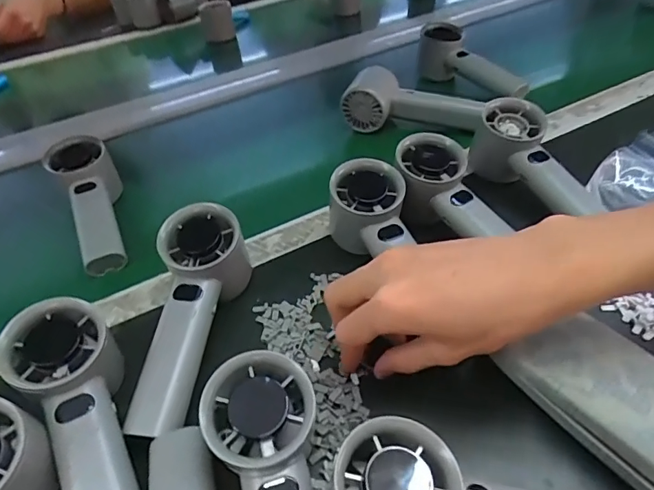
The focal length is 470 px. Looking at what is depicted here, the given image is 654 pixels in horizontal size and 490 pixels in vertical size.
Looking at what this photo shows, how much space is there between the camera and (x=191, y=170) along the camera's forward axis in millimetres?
765

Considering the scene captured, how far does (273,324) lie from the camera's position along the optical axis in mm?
334

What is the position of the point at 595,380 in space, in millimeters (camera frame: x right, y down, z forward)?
(147, 75, 256)

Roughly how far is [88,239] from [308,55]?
529mm

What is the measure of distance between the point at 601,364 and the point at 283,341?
0.638 feet

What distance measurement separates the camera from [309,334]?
326 millimetres

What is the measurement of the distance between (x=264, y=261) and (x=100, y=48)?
0.870m

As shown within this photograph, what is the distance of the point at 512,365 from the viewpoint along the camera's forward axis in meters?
0.281

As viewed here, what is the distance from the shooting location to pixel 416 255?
0.252 m

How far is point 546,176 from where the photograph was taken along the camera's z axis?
390 mm

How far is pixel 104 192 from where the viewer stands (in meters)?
0.440

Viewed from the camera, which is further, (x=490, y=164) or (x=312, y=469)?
(x=490, y=164)

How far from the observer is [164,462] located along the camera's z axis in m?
0.251

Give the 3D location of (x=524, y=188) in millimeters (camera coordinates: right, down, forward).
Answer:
(168, -48, 395)

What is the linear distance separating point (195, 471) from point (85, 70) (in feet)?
3.569

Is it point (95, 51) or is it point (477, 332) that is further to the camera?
point (95, 51)

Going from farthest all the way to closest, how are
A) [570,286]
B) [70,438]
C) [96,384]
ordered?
[96,384]
[70,438]
[570,286]

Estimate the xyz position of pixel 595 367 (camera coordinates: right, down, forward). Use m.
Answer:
(0.151, 0.069, 0.262)

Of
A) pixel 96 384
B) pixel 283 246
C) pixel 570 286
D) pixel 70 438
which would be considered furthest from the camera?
pixel 283 246

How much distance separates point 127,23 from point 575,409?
3.426ft

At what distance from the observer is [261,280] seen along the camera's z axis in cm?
36.8

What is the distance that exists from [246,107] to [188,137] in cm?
14.3

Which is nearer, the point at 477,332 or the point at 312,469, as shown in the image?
the point at 477,332
